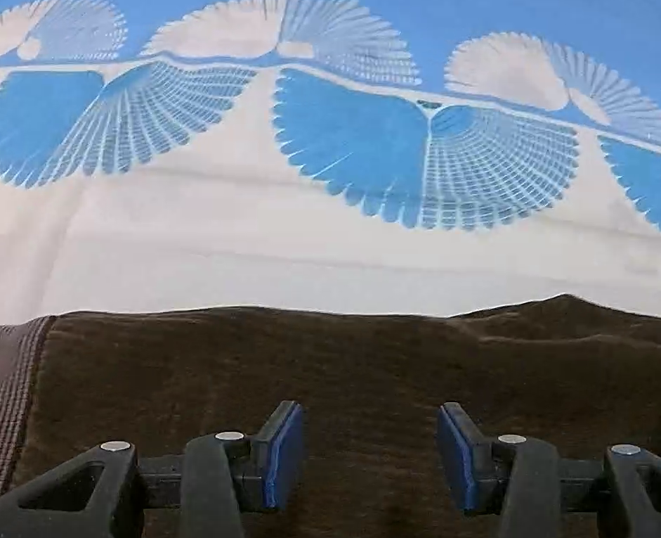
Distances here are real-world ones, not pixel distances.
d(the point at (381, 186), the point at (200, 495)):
0.32 metres
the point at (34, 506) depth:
0.07 metres
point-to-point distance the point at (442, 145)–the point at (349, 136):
0.08 metres
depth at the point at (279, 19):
0.50 metres
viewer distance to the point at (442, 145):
0.41 metres
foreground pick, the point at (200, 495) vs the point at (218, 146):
The point at (200, 495)
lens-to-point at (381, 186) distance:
0.38 metres
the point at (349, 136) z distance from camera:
0.41 metres
